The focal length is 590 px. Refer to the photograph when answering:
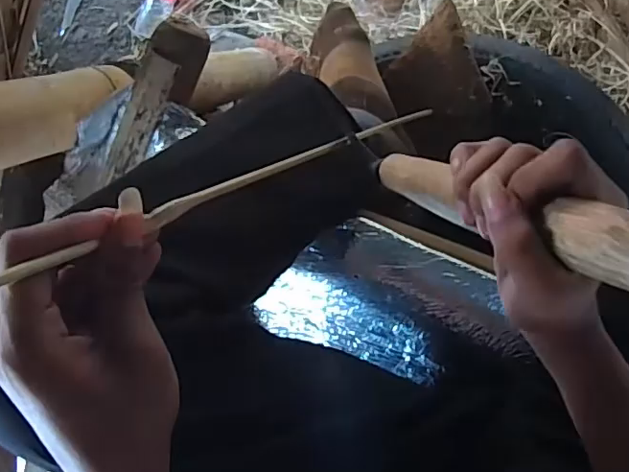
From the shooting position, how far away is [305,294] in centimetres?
59.2

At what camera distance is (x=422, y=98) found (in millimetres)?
614

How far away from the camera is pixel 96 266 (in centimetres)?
22.3

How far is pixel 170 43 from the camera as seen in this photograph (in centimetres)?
53.6

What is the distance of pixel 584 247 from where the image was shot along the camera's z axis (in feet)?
0.746

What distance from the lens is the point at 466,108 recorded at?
2.008 feet

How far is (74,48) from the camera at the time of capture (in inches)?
47.50

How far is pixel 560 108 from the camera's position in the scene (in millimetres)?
620

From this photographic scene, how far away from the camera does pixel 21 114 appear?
17.60 inches
